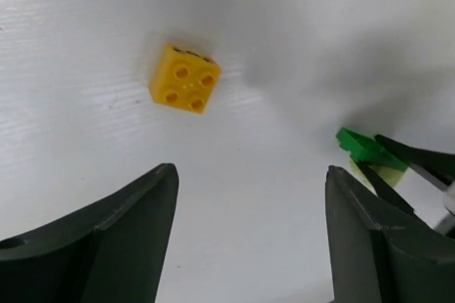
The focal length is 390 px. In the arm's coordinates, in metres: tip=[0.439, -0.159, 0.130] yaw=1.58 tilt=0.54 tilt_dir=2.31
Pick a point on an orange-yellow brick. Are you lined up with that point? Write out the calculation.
Orange-yellow brick: at (186, 77)
Spot straight below the gripper: (183, 80)
Offset right in the image ≈ 0.001 m
Offset up in the image ≈ 0.002 m
Image right, in the arm's axes = (cos(yaw), sin(yaw)) = (cos(1.58), sin(1.58)) = (-0.009, 1.000)
Image up, in the arm's axes = (-sin(yaw), cos(yaw)) = (-1.000, -0.009)
Move = offset right × image right + offset up × image up = 0.001 × (-0.009, 1.000) + 0.002 × (-1.000, -0.009) = (-0.002, 0.001) m
Target = tip + move = (0.439, -0.159) + (-0.002, 0.001) = (0.437, -0.158) m
Distance to move = √((-0.002)² + 0.001²) = 0.002 m
Lined up (within 0.02 m)? 0.002 < 0.02, so yes
